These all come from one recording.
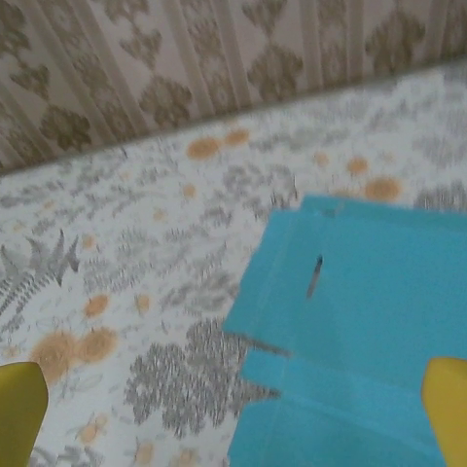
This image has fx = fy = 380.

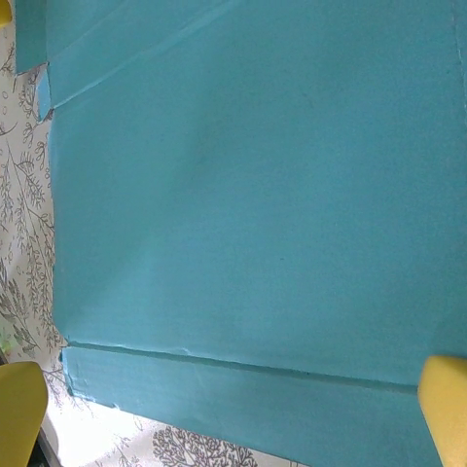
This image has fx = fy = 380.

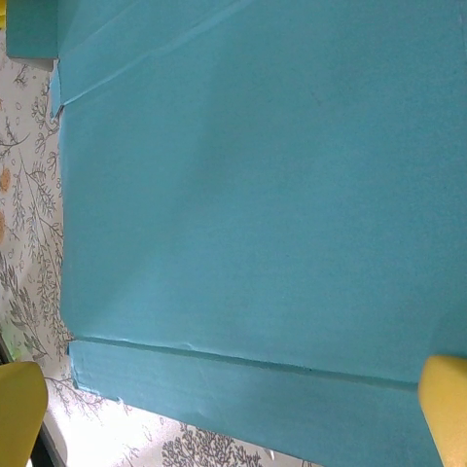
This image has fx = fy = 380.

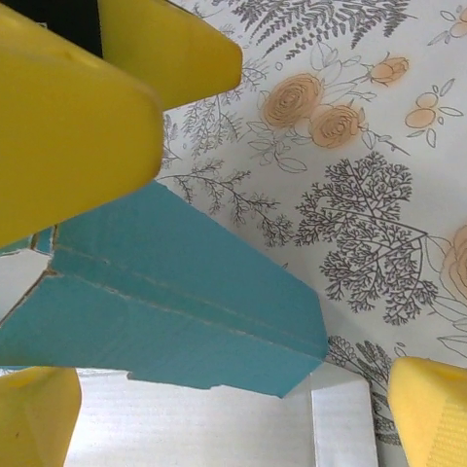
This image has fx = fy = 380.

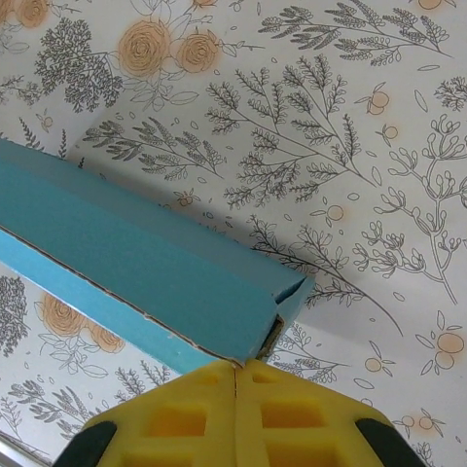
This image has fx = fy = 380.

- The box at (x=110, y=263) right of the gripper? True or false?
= false
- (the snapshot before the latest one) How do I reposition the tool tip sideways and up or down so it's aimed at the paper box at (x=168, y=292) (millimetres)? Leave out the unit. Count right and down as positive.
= -16, -19
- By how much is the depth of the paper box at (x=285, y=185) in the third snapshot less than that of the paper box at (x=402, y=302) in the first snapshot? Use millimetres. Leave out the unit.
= 153
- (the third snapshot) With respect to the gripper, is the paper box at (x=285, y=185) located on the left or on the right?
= right
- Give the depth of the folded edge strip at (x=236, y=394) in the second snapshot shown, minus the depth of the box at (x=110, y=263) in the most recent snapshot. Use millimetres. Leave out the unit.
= 23
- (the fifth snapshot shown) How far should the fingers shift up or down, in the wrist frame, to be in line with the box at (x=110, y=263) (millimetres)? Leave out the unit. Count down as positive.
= -16
